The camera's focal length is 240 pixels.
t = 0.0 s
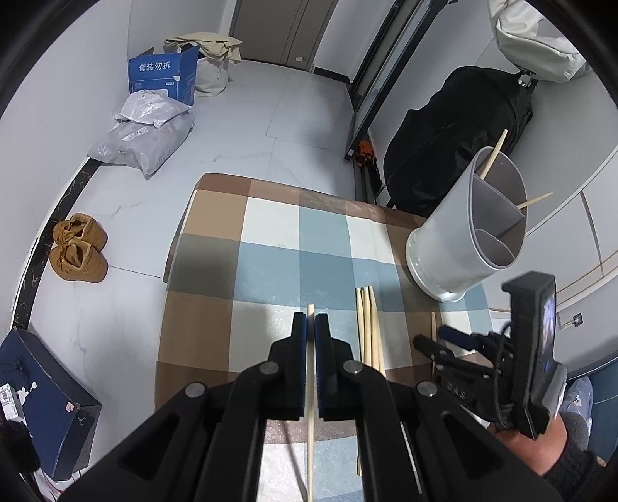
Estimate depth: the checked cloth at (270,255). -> 23.8 cm
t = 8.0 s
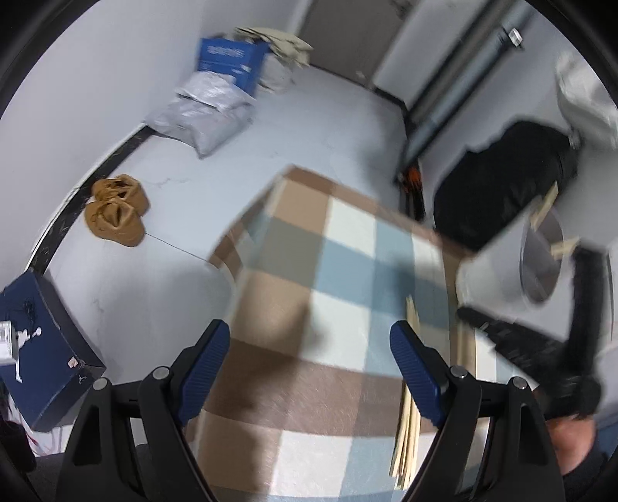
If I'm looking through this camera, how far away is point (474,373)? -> 24.0 cm
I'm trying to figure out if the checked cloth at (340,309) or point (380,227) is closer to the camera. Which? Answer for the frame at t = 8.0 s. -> The checked cloth at (340,309)
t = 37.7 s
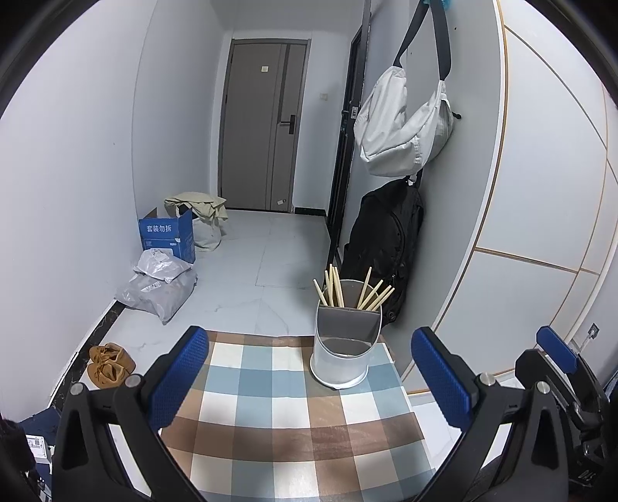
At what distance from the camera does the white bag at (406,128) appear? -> 40.7 cm
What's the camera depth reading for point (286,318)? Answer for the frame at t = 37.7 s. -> 116.2 cm
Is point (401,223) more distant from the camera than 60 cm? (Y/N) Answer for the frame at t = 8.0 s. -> N
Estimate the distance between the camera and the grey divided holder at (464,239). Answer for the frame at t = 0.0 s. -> 19.9 cm
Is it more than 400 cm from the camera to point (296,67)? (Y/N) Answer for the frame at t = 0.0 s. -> N
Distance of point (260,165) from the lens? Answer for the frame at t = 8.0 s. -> 85.0 cm
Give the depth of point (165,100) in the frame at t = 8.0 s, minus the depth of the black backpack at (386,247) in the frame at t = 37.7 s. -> 12.5 cm
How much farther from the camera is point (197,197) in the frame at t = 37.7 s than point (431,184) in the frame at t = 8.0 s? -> 54.6 cm
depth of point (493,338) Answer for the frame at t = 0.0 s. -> 19.2 cm
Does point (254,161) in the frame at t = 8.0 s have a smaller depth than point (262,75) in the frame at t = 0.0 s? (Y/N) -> Y
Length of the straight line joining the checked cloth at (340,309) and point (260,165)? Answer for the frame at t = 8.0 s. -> 79.0 cm
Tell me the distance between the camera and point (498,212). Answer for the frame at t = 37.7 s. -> 37.5 cm
